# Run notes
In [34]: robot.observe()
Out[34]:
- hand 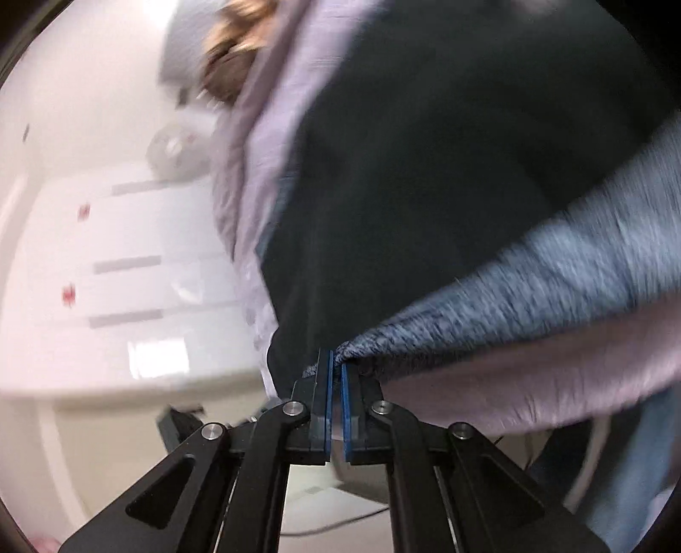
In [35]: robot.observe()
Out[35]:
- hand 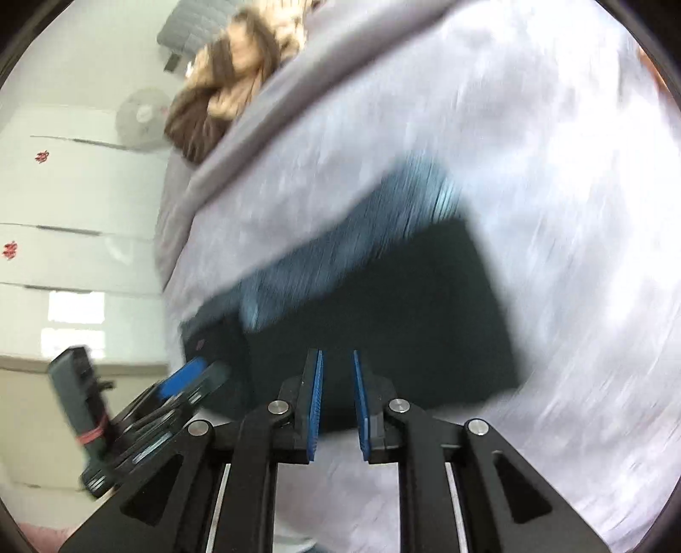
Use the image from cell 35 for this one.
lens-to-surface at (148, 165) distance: 135 centimetres.
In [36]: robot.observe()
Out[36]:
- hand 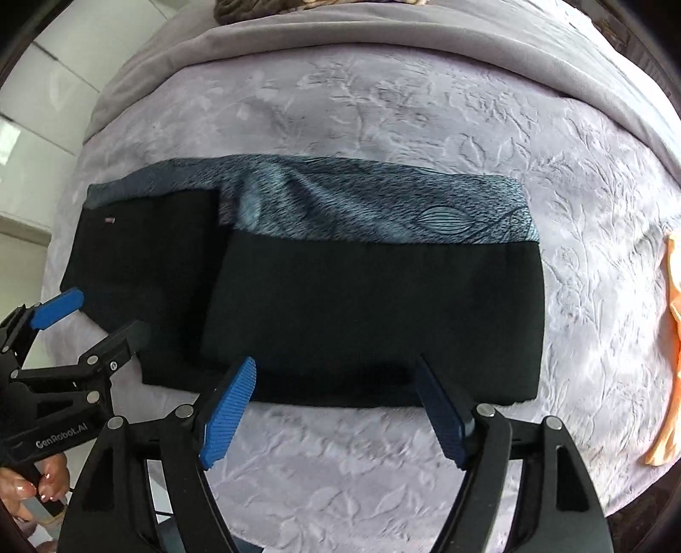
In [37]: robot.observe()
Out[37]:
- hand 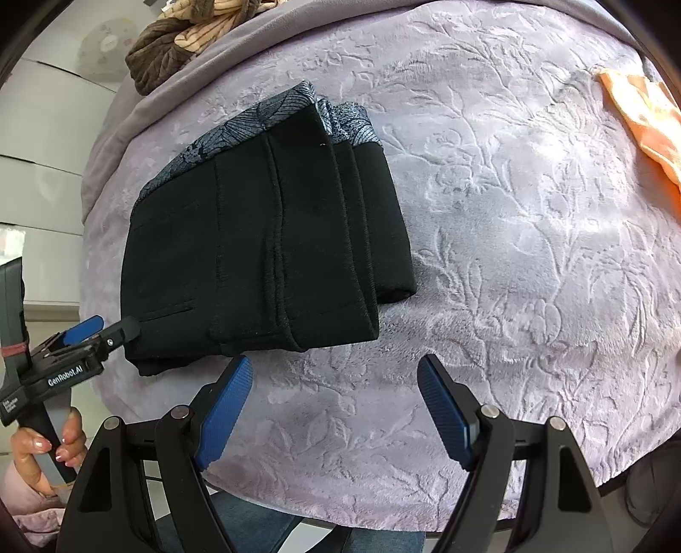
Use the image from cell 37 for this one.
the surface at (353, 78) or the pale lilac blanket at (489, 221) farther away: The surface at (353, 78).
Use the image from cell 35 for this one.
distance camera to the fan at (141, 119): 112 centimetres.
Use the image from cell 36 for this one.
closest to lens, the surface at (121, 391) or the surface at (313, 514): The surface at (313, 514).
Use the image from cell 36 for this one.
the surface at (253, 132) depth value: 23 centimetres.
